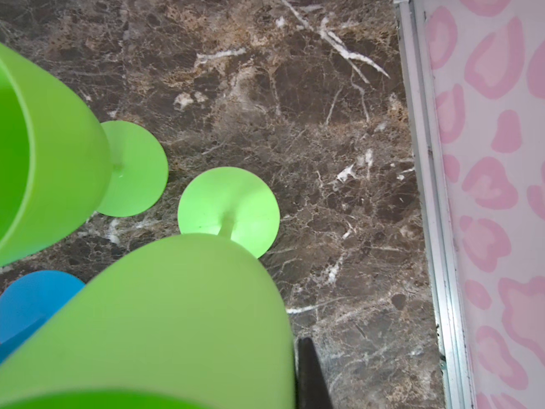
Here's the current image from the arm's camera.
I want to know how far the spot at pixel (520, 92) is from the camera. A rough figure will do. Maybe 23 cm.
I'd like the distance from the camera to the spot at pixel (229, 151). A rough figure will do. Its depth is about 25 cm.
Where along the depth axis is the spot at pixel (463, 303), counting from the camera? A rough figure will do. 35 cm, roughly.
